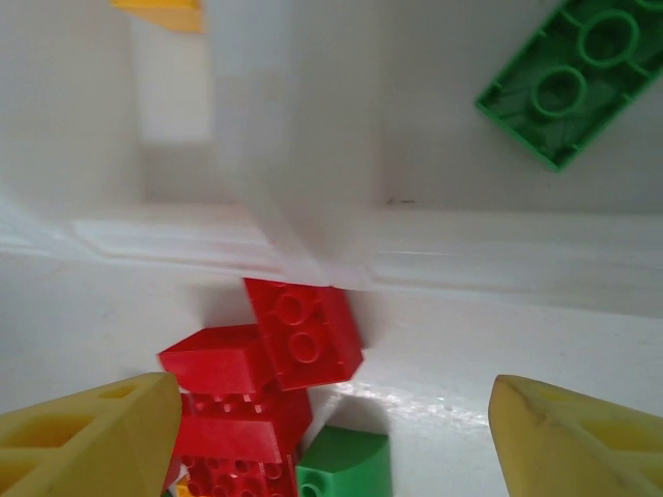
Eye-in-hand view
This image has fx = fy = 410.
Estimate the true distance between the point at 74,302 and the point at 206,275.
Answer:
I get 0.102 meters.
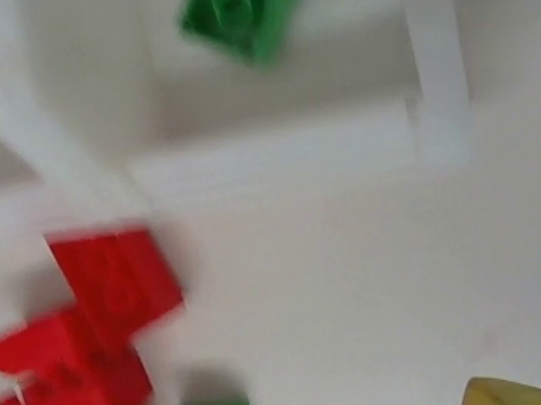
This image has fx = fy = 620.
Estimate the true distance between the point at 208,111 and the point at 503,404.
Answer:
I get 0.173 meters.
